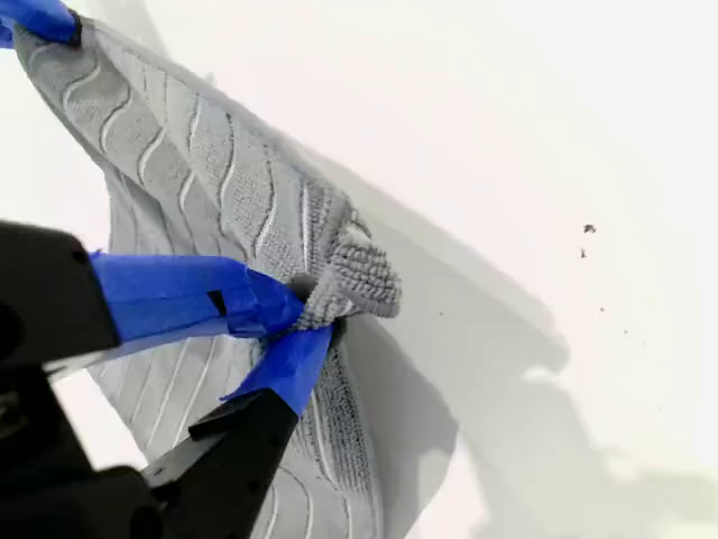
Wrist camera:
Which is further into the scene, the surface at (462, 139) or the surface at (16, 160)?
In terms of distance to the camera, between the surface at (462, 139) and the surface at (16, 160) the larger belongs to the surface at (16, 160).
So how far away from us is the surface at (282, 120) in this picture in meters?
From the lens, the surface at (282, 120) is about 0.238 meters away.
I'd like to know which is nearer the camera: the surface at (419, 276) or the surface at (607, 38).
Comparing how far the surface at (419, 276) and the surface at (607, 38) are from the camera, the nearer is the surface at (607, 38).
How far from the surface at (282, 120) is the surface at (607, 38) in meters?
The 3D distance between the surface at (607, 38) and the surface at (282, 120) comes to 0.139 meters.
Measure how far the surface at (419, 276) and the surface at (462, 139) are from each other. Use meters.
The distance separating the surface at (419, 276) and the surface at (462, 139) is roughly 0.055 meters.
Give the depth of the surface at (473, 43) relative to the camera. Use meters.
The surface at (473, 43) sits 0.182 meters from the camera.
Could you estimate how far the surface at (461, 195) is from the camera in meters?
The range from the camera to the surface at (461, 195) is 0.190 meters.
